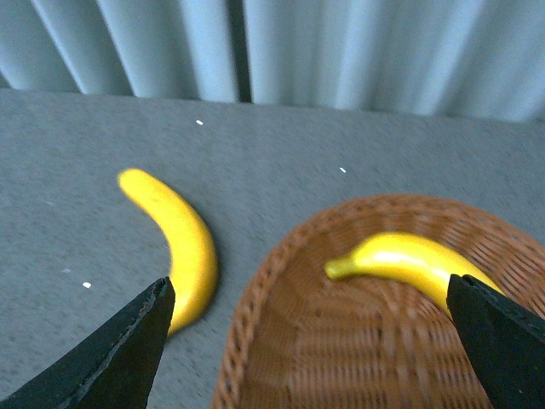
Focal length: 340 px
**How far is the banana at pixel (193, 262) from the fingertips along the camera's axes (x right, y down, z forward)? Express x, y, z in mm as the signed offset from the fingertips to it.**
(-74, 22, 183)

